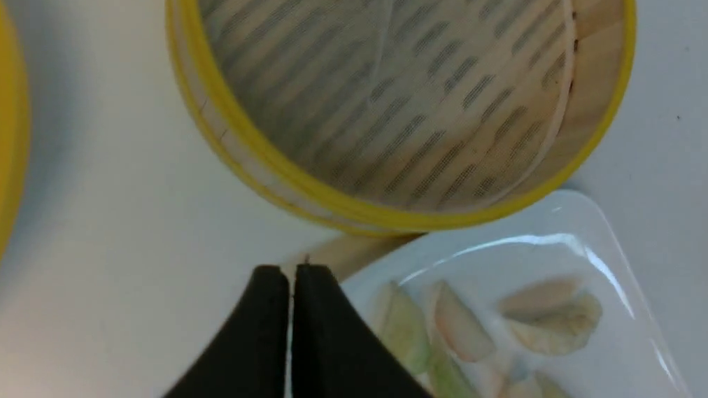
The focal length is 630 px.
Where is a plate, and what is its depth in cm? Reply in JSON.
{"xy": [529, 244], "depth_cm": 38.5}
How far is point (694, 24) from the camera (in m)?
0.476
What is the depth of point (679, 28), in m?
0.472
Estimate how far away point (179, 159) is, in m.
0.355
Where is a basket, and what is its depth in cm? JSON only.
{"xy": [248, 139], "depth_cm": 30.0}
